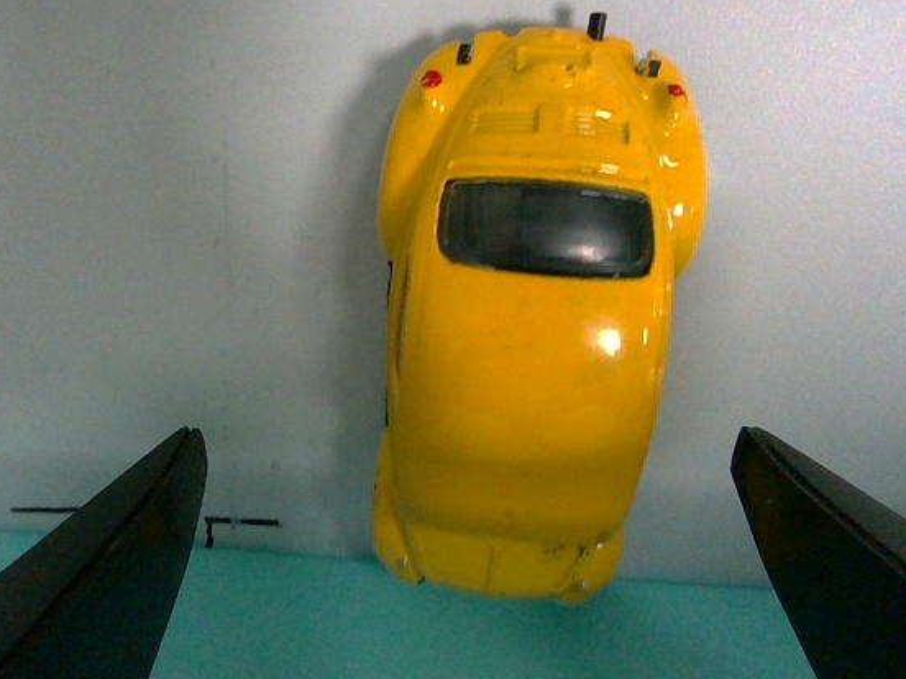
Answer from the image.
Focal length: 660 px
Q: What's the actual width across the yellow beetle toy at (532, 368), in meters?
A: Around 0.036 meters, I'd say.
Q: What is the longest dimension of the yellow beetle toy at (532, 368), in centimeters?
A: It comes to about 8.3 centimeters.
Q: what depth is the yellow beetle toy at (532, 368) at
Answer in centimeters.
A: Approximately 7.8 centimeters.
